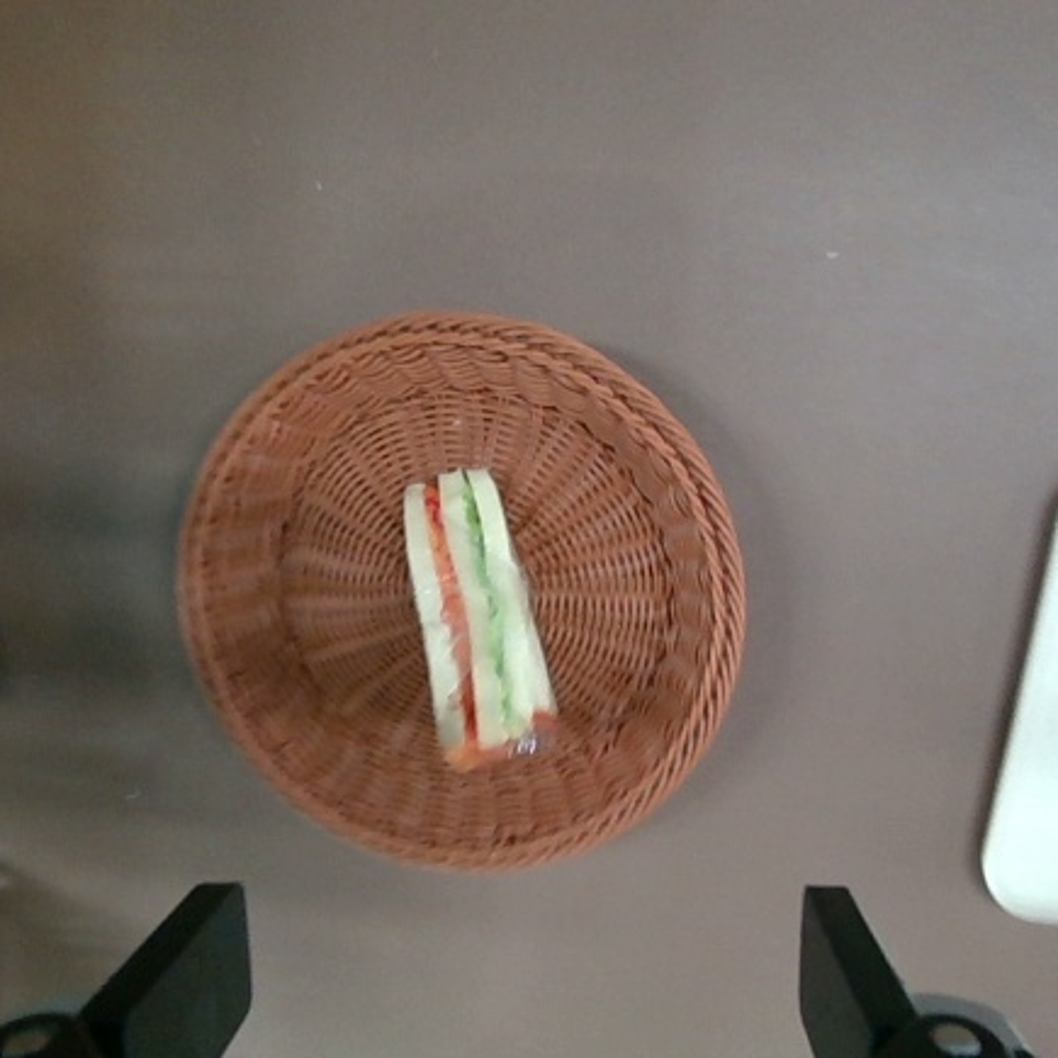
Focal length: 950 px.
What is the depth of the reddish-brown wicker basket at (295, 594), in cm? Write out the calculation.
Real size ~ 29.1 cm
Edges: (181, 591), (743, 591)
Apparent size = 743 - 181 = 562 px
Depth = focal length * real size / apparent size = 950 * 29.1 / 562 = 49.2 cm
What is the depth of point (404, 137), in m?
0.479
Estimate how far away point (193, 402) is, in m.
0.520
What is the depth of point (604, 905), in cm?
57.6
